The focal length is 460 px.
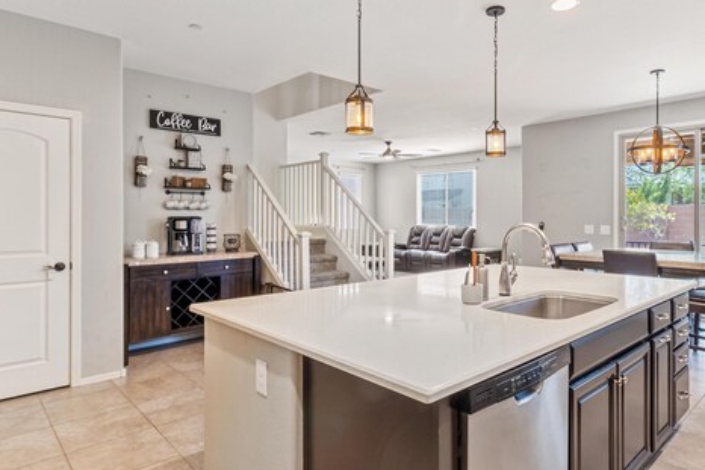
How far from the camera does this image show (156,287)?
14.7ft

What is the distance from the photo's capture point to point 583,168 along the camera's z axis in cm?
627

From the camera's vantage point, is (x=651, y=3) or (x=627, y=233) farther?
(x=627, y=233)

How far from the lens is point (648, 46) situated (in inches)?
143

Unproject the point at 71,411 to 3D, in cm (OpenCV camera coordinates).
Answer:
(-187, 118, 325)

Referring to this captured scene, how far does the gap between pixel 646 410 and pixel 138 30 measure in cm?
427

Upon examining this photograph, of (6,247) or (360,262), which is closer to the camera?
(6,247)

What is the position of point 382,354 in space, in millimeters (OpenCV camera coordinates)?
(92, 356, 1362)

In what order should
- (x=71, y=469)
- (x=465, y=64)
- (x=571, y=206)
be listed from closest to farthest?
1. (x=71, y=469)
2. (x=465, y=64)
3. (x=571, y=206)

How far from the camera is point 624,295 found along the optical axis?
7.33 ft

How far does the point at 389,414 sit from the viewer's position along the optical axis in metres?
1.28

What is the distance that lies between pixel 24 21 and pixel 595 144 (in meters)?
6.34

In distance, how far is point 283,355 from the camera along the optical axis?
64.6 inches

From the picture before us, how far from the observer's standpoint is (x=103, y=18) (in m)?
3.48

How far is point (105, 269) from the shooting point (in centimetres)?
386

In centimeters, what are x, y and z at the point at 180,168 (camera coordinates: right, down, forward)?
(-184, -72, 510)

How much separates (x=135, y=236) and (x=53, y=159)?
141cm

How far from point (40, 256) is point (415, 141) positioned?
6498 mm

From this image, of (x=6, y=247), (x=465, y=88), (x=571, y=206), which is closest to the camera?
(x=6, y=247)

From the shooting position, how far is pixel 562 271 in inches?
125

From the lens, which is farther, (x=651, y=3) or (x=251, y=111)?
(x=251, y=111)

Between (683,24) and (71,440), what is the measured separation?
4.98 meters

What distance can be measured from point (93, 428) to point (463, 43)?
12.6 ft
